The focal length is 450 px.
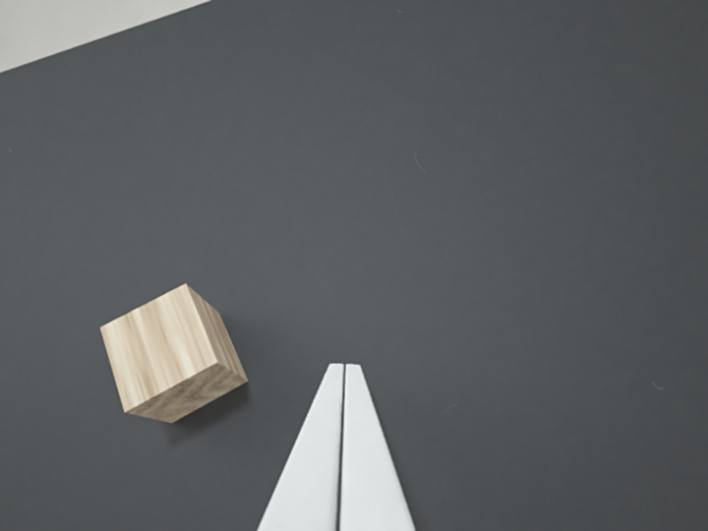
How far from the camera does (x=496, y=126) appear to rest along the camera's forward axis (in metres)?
0.239

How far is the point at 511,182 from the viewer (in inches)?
8.78

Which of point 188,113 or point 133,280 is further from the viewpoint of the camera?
point 188,113

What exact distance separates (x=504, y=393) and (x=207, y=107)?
0.730ft

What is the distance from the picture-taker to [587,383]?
180 millimetres

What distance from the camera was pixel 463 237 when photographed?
213mm

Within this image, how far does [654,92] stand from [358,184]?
164 millimetres

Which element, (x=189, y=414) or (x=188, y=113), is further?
(x=188, y=113)

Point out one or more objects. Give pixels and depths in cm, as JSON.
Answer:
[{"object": "block", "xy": [171, 356], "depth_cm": 16.5}]

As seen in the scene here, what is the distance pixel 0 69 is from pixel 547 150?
186.6cm

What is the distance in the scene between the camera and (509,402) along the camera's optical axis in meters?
0.180

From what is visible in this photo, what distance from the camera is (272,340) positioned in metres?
0.201

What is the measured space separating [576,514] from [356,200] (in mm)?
160

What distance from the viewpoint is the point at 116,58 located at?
292 mm

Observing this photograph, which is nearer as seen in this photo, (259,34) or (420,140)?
(420,140)

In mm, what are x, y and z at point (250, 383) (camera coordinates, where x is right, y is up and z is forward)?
(-45, -51, 194)

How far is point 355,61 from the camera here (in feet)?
0.883

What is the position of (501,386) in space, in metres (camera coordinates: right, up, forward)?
(0.060, -0.049, 0.183)
